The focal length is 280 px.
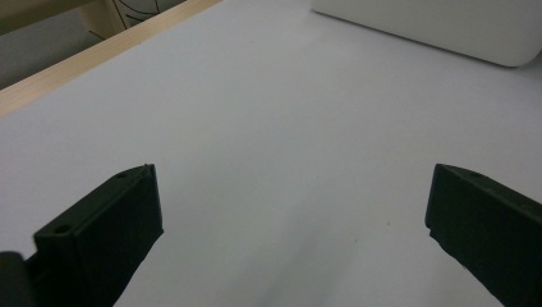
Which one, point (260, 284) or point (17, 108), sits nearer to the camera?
point (260, 284)

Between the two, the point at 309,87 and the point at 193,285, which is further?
the point at 309,87

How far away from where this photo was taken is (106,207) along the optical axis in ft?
0.22

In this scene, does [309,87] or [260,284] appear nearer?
[260,284]

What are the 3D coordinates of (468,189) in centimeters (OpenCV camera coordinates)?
(5.6, 1.0, 7.8)

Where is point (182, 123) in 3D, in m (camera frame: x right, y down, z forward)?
(-0.084, -0.029, 0.262)

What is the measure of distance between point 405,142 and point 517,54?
0.16 metres

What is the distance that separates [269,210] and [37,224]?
168 mm

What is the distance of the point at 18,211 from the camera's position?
0.677ft

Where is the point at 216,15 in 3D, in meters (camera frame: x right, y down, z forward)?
(-0.080, -0.203, 0.406)

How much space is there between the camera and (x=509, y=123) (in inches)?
9.53

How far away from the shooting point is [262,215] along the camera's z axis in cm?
19.8

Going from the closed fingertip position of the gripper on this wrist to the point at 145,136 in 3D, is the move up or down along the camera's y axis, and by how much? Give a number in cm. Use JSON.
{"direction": "up", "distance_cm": 2.4}

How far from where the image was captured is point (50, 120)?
27.1 centimetres

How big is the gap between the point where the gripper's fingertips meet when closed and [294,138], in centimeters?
13.2

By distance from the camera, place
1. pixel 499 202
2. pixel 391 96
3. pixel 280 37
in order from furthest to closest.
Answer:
pixel 280 37 > pixel 391 96 > pixel 499 202

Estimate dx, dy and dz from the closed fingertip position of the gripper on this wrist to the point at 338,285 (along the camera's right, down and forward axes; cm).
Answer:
(3.1, 7.2, 5.3)

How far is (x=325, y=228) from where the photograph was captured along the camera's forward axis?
7.48 inches

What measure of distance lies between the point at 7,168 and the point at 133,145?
10.4 cm

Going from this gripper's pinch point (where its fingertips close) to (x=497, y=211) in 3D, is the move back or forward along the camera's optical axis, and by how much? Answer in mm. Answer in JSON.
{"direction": "back", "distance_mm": 44}

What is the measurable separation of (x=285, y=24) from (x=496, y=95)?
10.15 inches

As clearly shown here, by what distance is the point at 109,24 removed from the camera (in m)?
1.62

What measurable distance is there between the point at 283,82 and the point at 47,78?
0.30 meters

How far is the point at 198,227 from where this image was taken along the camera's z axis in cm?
19.4

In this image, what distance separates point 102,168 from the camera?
0.23 meters

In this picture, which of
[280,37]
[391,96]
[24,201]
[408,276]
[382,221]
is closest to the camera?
[408,276]

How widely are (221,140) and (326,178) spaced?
9.7cm
